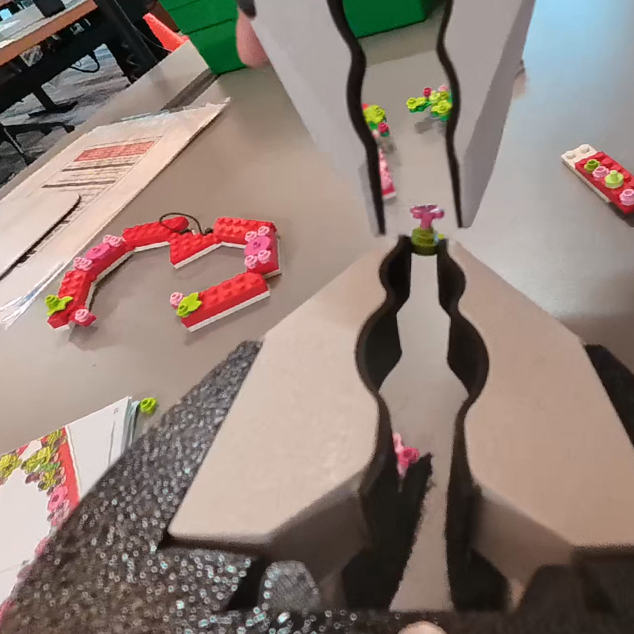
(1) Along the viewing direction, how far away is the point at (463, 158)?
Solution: Roughly 13.1 cm
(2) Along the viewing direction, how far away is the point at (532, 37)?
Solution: Roughly 37.6 cm
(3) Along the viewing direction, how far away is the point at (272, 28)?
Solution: Roughly 12.9 cm
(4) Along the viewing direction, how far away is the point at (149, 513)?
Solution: Roughly 7.3 cm
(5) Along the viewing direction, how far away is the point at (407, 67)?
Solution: Roughly 43.2 cm
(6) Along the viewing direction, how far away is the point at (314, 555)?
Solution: Roughly 7.1 cm
